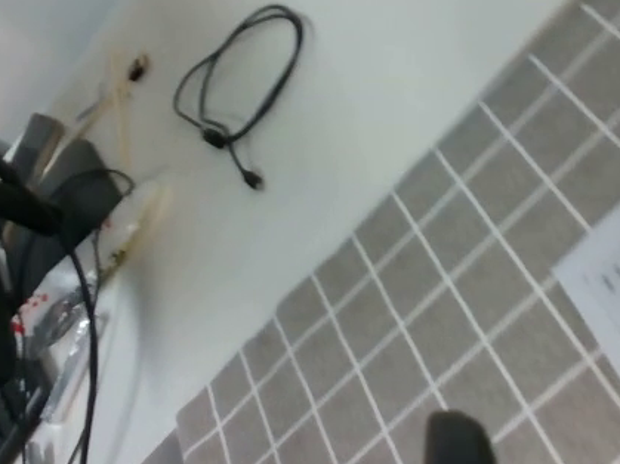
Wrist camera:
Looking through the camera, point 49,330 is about 880 millimeters away.
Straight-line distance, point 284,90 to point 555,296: 357 millimeters.
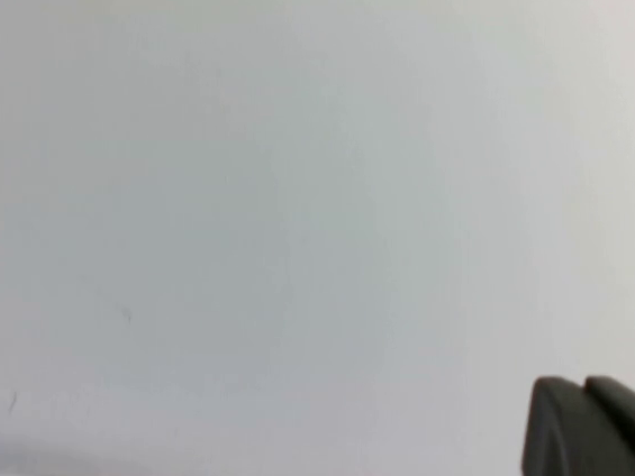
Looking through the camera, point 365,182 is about 559 millimeters away.
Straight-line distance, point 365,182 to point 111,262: 225 millimeters.
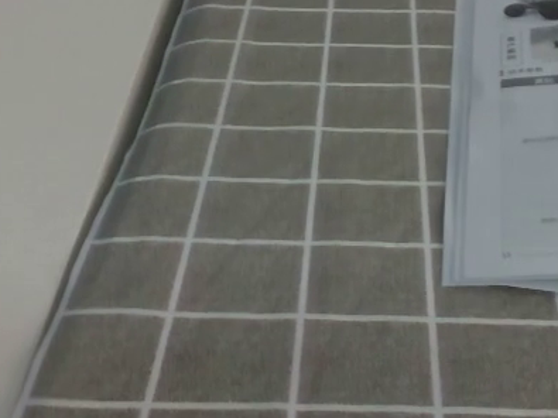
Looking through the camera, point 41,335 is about 333 millimeters away.
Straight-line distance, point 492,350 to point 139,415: 128 millimeters.
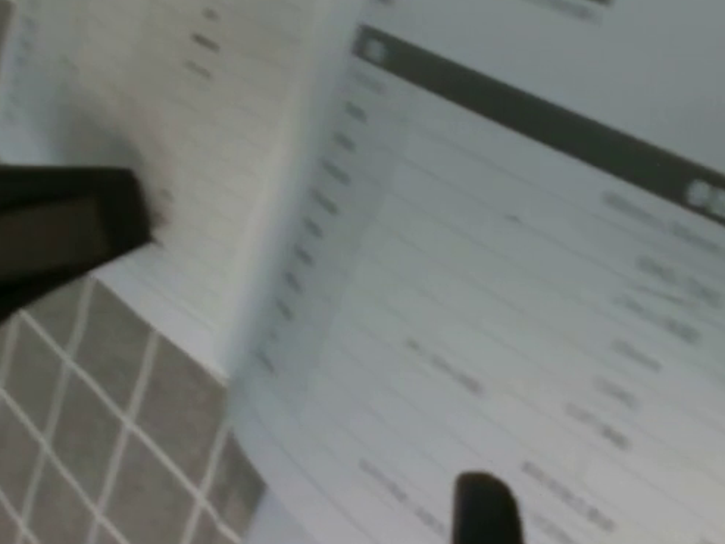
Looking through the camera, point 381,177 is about 226 millimeters away.
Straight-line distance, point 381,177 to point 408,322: 38 millimeters.
